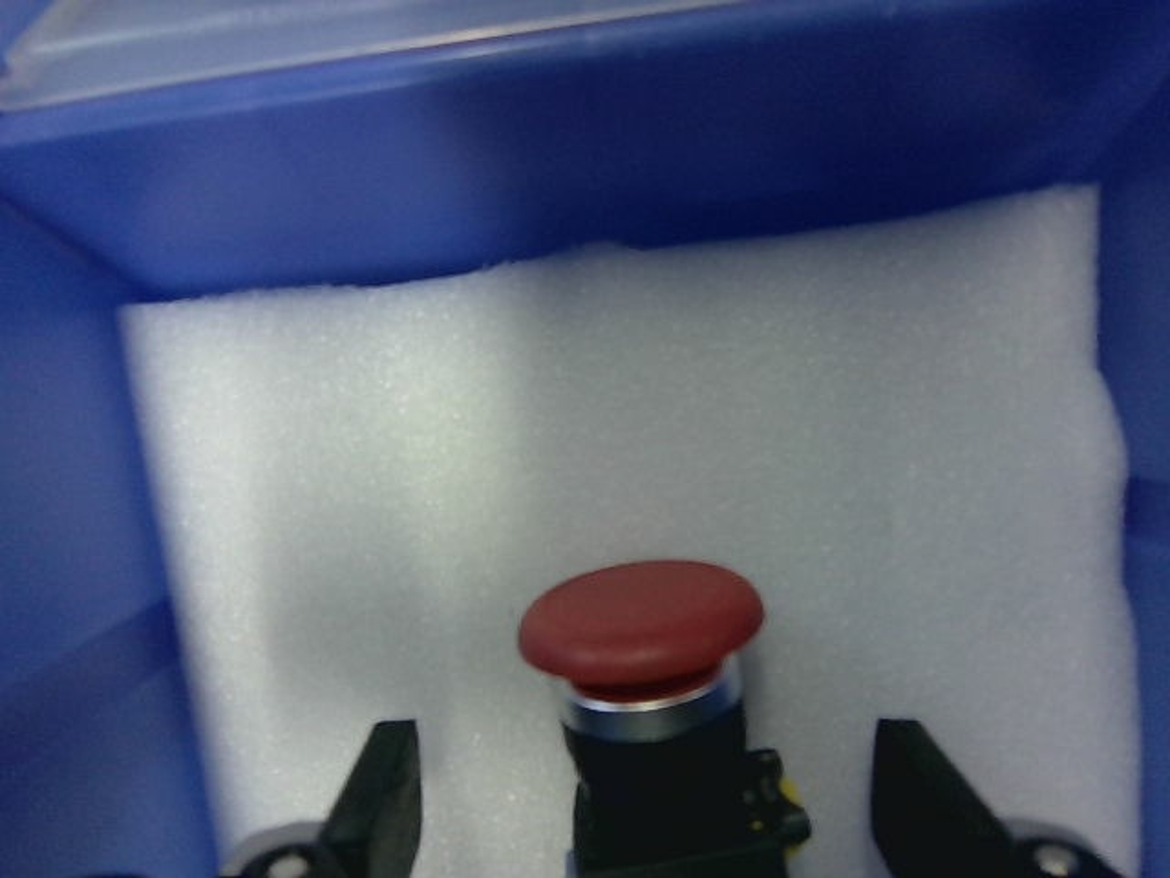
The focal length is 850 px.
1. For the red button, is its width over 2 cm? Reply YES or NO.
YES
2. Camera distance of the red button? (Unit: cm)
Close to 12.2 cm.
